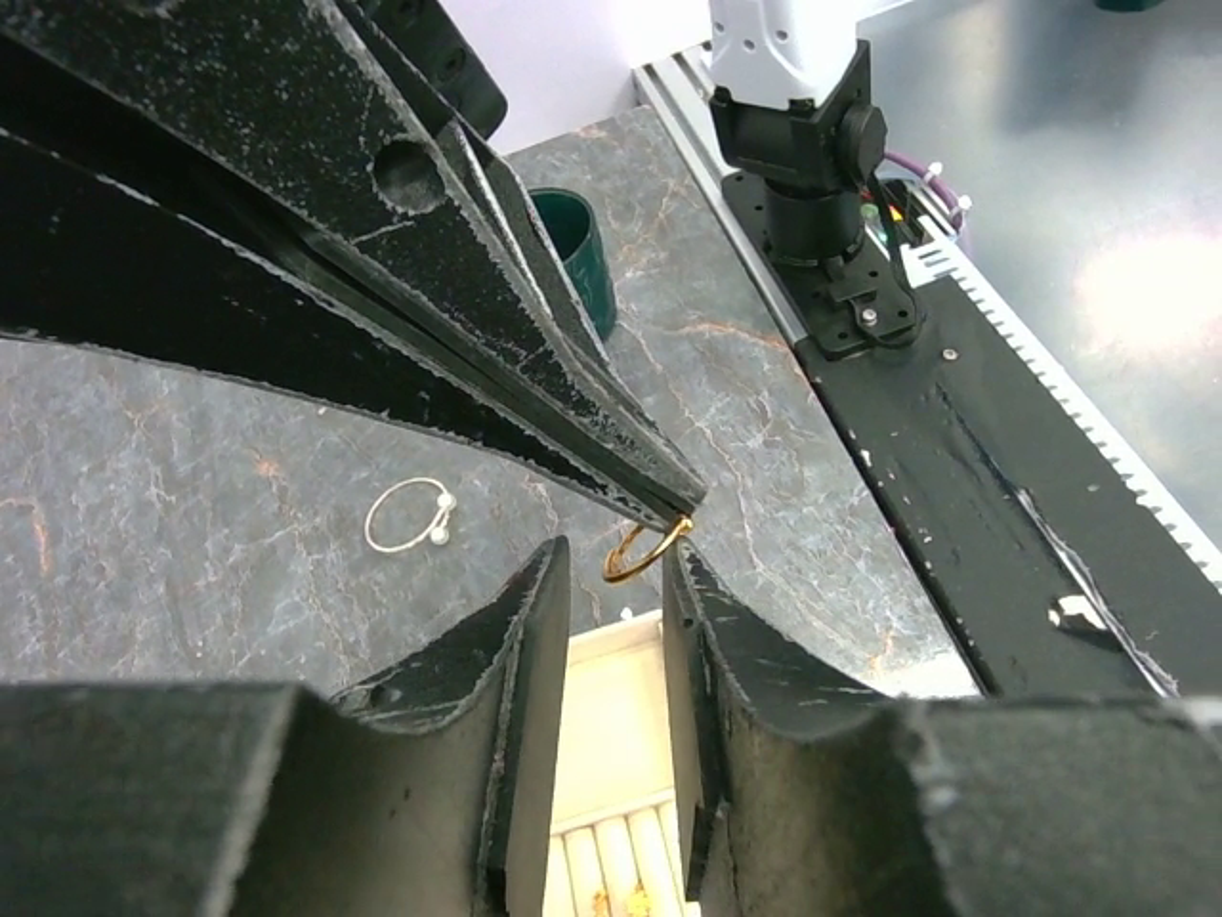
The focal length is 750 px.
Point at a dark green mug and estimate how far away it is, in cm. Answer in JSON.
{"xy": [566, 214], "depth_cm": 49.7}
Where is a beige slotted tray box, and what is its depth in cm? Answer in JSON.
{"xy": [613, 858], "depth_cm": 33.1}
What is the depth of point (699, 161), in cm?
61.1
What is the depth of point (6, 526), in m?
0.553
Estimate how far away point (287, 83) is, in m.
0.076
